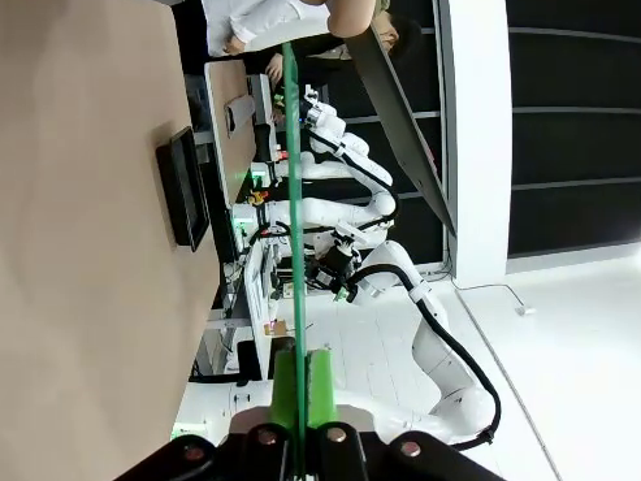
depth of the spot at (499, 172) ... 4.69 metres
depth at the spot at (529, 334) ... 4.14 metres
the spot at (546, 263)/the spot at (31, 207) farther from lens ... the spot at (546, 263)
